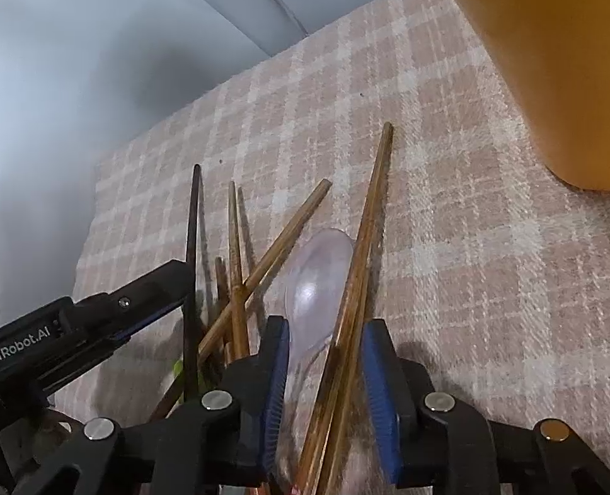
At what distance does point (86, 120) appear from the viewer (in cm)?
37.8

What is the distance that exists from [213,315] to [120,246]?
6.72 inches

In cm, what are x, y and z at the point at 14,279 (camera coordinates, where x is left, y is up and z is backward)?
(33.1, -4.2, -35.2)

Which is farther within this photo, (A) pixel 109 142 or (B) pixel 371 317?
(A) pixel 109 142

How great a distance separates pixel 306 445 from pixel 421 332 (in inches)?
2.33

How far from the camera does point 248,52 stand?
492 mm

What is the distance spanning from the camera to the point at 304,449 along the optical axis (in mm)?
129

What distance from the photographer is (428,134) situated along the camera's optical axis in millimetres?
156

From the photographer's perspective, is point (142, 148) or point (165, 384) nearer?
point (165, 384)

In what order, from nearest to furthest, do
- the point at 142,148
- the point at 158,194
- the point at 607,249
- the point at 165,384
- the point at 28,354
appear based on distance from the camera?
1. the point at 607,249
2. the point at 28,354
3. the point at 165,384
4. the point at 158,194
5. the point at 142,148

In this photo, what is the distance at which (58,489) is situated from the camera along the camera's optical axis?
0.165ft

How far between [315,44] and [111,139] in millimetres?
294

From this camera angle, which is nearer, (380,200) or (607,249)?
(607,249)

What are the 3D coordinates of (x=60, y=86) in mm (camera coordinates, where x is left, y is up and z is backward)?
(276, 174, -345)

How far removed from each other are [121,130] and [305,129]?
306 mm

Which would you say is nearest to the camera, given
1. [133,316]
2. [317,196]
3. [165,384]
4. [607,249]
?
[607,249]

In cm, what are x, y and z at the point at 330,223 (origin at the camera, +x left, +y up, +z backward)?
(-1.2, 1.1, -17.9)

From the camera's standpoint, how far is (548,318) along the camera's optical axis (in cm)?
10.5

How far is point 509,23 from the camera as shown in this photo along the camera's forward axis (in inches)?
2.50

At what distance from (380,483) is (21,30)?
1.626ft

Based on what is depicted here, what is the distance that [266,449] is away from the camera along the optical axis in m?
0.07

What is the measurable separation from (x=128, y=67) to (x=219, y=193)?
27.9 cm

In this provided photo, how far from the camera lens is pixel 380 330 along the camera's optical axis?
0.356 feet
